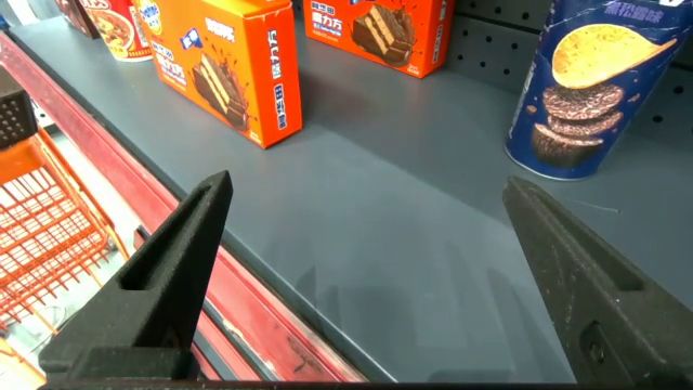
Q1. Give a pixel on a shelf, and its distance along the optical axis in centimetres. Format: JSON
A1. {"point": [389, 206], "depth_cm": 26}

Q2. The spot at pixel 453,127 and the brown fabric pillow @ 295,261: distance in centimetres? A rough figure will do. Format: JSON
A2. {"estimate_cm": null}

